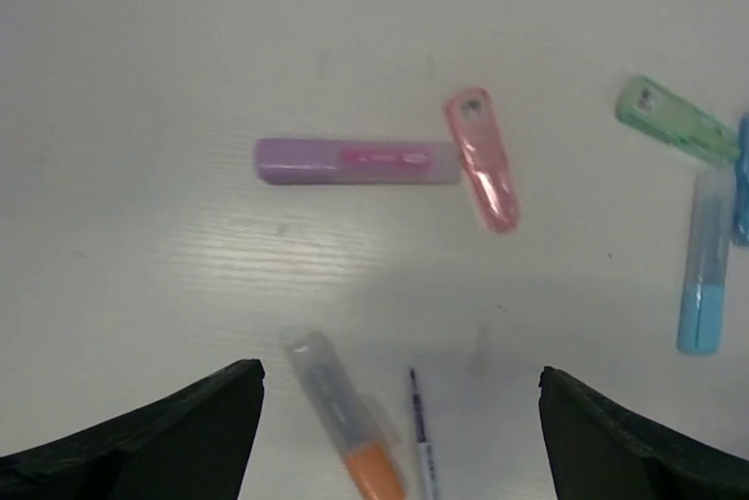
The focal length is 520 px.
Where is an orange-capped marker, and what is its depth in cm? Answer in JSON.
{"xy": [347, 419], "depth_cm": 30.7}
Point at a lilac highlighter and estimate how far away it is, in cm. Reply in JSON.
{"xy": [356, 161], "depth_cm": 29.3}
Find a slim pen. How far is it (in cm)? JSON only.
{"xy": [424, 473], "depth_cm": 32.5}
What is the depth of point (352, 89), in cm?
30.5
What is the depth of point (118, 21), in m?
0.290
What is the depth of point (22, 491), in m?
0.061
